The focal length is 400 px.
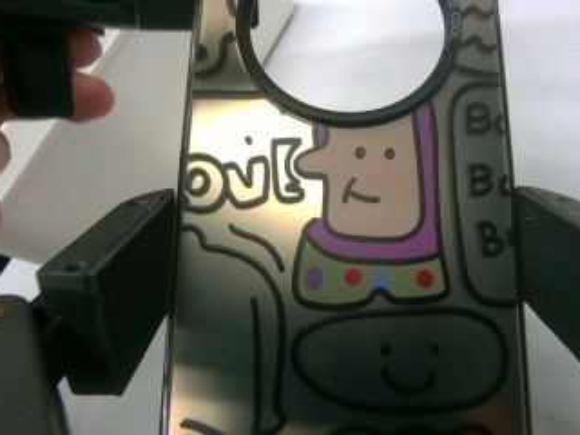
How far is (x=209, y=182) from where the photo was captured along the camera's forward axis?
0.083 m

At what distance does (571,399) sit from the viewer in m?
0.114

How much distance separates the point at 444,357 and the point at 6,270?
1.479 feet

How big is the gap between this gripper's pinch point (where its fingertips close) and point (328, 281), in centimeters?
3.6

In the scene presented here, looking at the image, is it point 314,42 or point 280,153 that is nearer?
point 280,153

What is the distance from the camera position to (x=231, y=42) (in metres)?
0.091

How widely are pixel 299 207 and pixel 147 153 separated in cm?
19.6

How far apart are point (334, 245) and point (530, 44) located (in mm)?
171

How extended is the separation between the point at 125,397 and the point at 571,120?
0.861 ft

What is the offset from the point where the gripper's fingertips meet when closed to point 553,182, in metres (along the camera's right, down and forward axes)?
(0.086, -0.020, 0.034)

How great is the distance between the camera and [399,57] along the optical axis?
229mm

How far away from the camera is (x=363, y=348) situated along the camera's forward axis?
75mm

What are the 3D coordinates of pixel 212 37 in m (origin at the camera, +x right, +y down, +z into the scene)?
(-0.017, -0.041, 0.091)

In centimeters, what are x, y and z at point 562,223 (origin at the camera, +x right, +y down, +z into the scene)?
(5.0, 0.1, 6.9)

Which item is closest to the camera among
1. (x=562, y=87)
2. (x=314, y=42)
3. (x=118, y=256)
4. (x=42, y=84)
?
(x=118, y=256)

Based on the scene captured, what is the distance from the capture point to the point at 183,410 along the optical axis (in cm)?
7.6

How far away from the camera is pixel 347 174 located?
82 mm

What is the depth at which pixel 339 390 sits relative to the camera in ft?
0.242

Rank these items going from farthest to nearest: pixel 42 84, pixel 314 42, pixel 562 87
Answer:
pixel 314 42 > pixel 562 87 > pixel 42 84

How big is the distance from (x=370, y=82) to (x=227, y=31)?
16.0 centimetres

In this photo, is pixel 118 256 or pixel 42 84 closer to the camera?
pixel 118 256

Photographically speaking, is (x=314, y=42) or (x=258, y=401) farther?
(x=314, y=42)

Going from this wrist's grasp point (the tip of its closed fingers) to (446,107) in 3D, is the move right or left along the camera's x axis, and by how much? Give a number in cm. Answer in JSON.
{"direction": "right", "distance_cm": 1.8}

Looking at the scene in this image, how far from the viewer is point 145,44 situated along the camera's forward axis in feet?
0.771

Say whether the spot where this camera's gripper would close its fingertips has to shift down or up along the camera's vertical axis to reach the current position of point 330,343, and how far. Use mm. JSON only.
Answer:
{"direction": "down", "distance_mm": 18}

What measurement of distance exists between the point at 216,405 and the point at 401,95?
0.618 ft

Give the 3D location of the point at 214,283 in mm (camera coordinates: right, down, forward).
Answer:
(-15, 13, 79)
